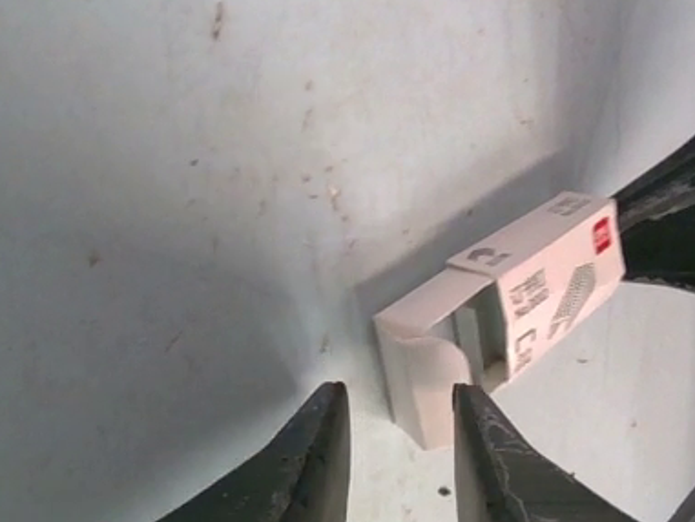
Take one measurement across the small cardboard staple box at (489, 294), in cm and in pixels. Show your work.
Real span ≈ 3.2 cm
Edge pixels: (455, 257), (542, 353)
Apparent span = √((542 - 455)² + (353 - 257)²) = 130 px
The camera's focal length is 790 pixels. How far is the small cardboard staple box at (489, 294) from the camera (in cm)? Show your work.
Distance from the camera = focal length × real span / apparent span = 790 × 3.2 / 130 = 19.4 cm
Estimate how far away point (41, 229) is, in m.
0.11
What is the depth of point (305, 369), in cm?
15.2
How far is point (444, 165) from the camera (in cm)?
17.8
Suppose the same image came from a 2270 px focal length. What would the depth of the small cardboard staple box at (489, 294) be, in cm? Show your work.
Distance from the camera = focal length × real span / apparent span = 2270 × 3.2 / 130 = 55.9 cm
